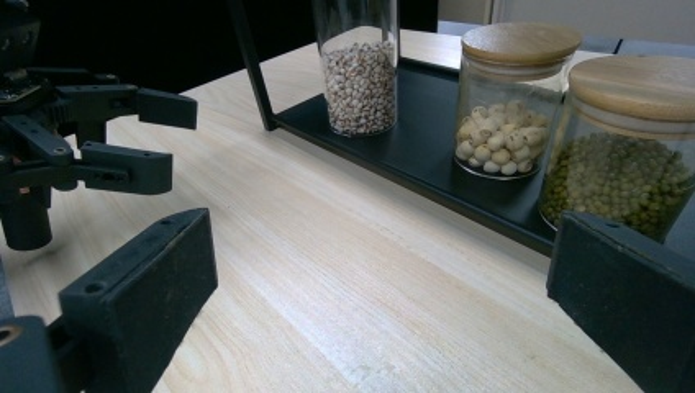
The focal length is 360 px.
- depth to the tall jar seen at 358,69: 0.314 m
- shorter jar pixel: 510,102
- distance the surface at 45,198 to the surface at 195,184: 0.108 m
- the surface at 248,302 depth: 0.219 m
